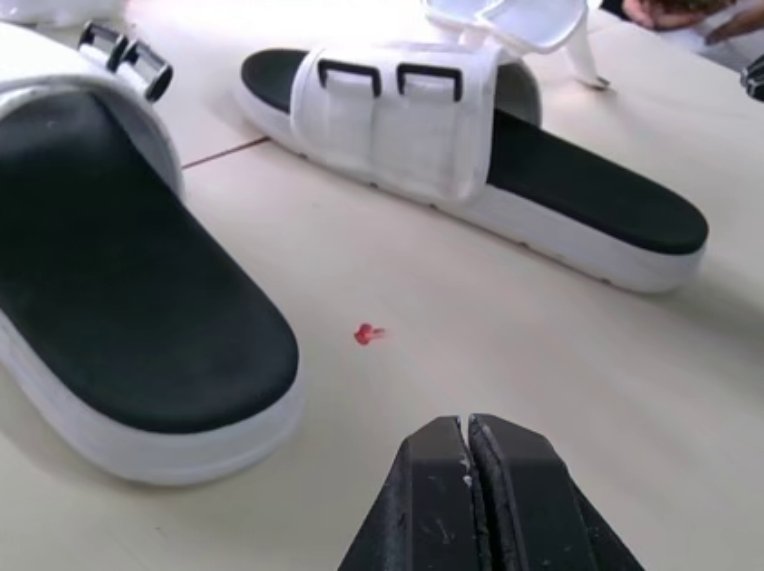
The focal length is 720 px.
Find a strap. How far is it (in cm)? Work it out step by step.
Position in the image: (396, 116)
Edge pixels: (385, 187), (398, 45)
Size in the image = sqrt((398 - 385)^2 + (187 - 45)^2) = 143 px
Physical size: about 5.9 cm
Depth = focal length * physical size / size in the image = 720 * 5.9 / 143 = 29.7 cm
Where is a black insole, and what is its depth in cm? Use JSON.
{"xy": [111, 280], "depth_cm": 21.5}
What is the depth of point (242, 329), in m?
0.217
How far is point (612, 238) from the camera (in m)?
0.313
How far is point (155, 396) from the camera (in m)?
0.191
